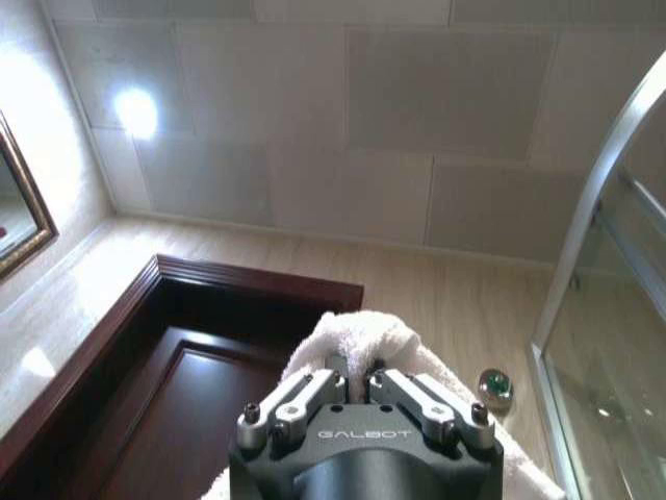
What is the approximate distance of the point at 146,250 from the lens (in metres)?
1.394

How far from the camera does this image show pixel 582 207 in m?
0.778

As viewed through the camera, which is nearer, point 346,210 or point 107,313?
point 107,313

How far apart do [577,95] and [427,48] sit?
1.494ft

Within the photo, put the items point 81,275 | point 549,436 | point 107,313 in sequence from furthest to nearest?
point 81,275
point 107,313
point 549,436

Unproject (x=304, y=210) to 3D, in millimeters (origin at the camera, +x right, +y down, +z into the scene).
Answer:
(-133, -134, 1392)

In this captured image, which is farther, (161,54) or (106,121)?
(106,121)

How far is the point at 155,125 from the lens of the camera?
1.345 meters

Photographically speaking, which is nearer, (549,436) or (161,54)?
(549,436)

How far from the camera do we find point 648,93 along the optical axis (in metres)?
0.648

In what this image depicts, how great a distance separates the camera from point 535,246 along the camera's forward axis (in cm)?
123.8

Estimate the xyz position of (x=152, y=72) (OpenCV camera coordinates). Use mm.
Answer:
(-686, -506, 1248)

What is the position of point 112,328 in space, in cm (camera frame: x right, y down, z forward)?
(-71.7, 17.9, 107.2)

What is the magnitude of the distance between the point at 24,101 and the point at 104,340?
2.361 ft

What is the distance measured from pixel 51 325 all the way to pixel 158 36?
2.685ft

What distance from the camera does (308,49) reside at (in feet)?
3.660

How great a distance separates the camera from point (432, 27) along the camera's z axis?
1.024m

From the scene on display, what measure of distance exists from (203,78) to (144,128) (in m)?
0.343

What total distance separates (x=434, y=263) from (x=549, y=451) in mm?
613

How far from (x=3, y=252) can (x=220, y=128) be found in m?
0.796

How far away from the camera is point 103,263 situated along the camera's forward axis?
4.384 ft

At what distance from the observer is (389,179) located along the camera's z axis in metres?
1.274

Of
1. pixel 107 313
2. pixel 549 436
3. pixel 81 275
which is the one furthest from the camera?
pixel 81 275
